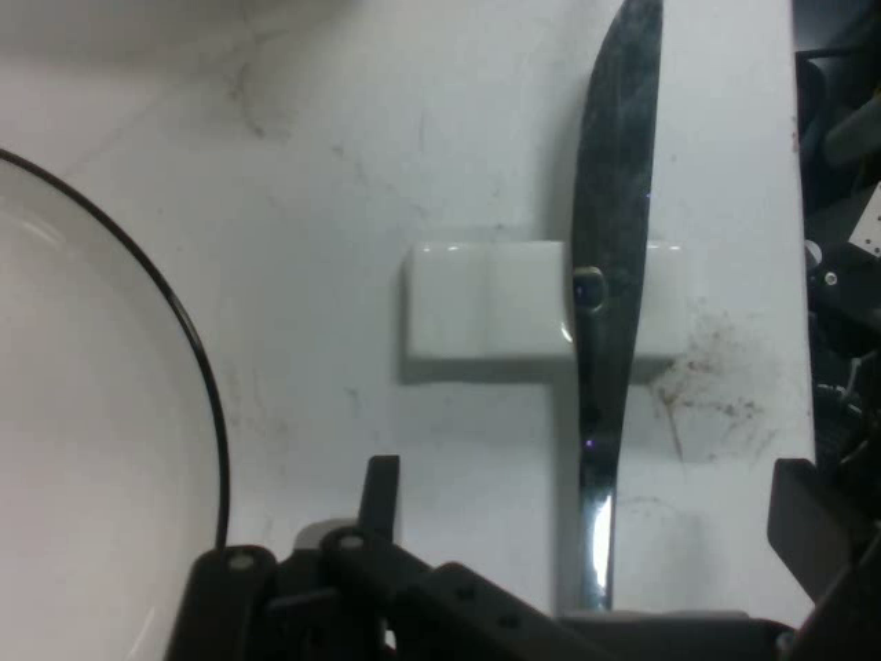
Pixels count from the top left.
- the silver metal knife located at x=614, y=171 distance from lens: 19.8 cm
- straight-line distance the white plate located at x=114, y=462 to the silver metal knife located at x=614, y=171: 14.7 cm
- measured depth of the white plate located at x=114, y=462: 21.9 cm
